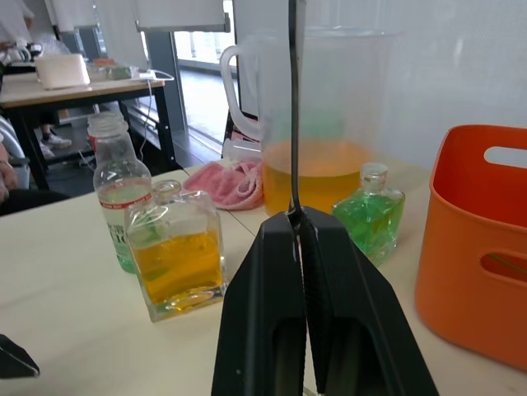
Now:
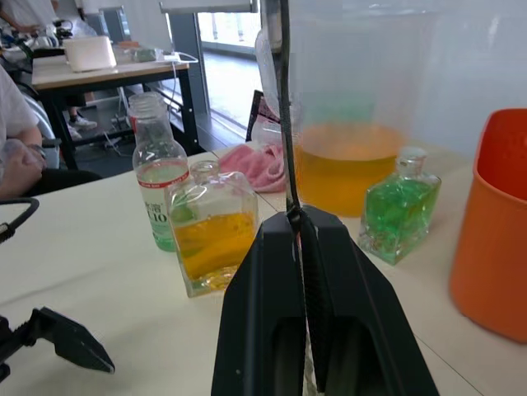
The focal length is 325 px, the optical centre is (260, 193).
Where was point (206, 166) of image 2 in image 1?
[167, 185]
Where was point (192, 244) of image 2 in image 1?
[154, 266]
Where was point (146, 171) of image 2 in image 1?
[107, 191]
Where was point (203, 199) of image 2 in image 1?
[164, 219]
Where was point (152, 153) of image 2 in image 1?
[114, 173]
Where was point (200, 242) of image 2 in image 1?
[162, 264]
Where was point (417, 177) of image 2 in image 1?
[380, 193]
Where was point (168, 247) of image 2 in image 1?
[132, 269]
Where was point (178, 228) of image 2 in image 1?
[138, 249]
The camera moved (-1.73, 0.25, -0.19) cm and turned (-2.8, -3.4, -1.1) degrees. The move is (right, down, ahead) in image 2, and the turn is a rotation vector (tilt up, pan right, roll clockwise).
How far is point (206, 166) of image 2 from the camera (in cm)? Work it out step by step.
In image 1: (167, 185)
Lens distortion: small
Without the rotation = (167, 185) rotated by (2.8, 3.4, 1.1) degrees = (188, 168)
Shift in x = 188 − 206 = -18 px
Pixels from centre = 188 − 260 = -72 px
Depth = (focal length × move right − pixels from centre × move ahead) ÷ shift = (325 × (-1.73) − (-72) × (-0.19)) ÷ (-18) = (-562.25 − 13.68) ÷ (-18) = -575.93 ÷ (-18) = 32.0 cm
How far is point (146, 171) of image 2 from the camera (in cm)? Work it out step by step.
In image 1: (107, 191)
Lens distortion: small
Without the rotation = (107, 191) rotated by (2.8, 3.4, 1.1) degrees = (130, 173)
Shift in x = 130 − 146 = -16 px
Pixels from centre = 130 − 260 = -130 px
Depth = (focal length × move right − pixels from centre × move ahead) ÷ shift = (325 × (-1.73) − (-130) × (-0.19)) ÷ (-16) = (-562.25 − 24.7) ÷ (-16) = -586.95 ÷ (-16) = 36.7 cm
